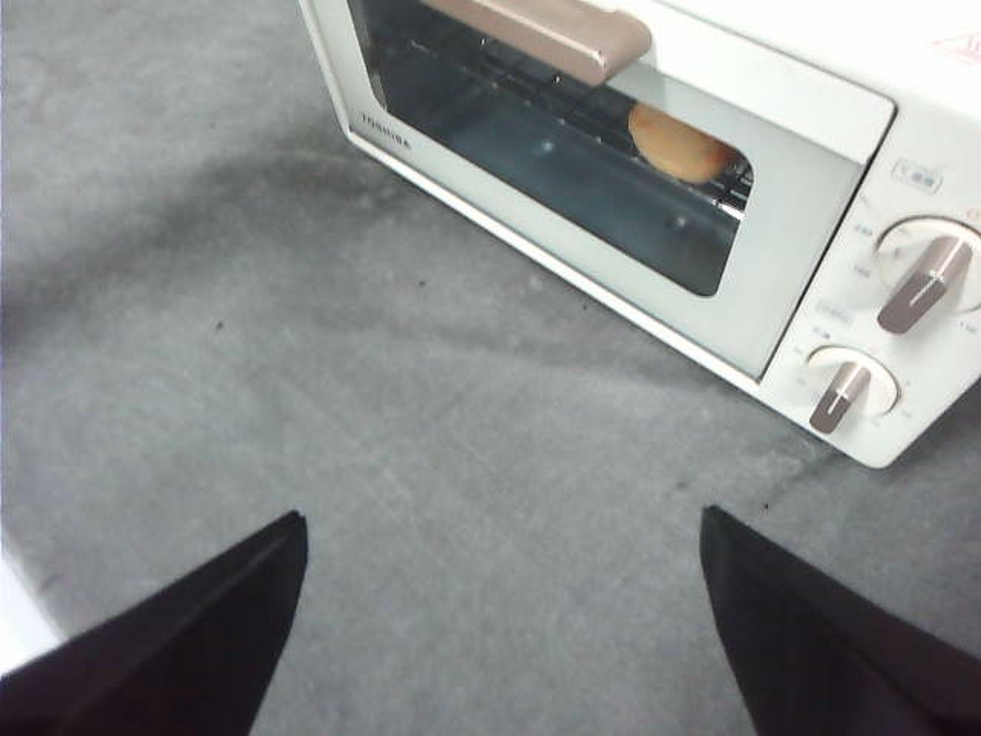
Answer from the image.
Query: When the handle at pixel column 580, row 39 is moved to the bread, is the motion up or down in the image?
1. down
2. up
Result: 1. down
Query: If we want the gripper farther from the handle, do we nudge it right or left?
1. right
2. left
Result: 2. left
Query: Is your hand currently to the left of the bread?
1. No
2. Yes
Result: 2. Yes
